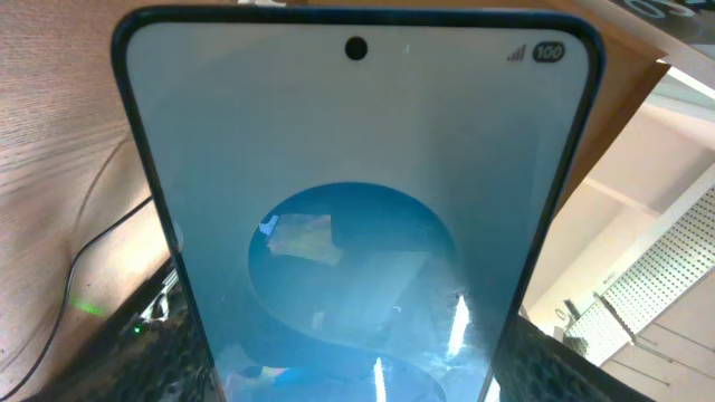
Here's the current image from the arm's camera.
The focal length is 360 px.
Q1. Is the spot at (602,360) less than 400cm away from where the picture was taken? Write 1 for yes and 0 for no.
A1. 1

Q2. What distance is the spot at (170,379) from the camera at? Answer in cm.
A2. ~7.8cm

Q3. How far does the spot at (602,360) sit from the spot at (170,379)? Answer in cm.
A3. ~342.7cm

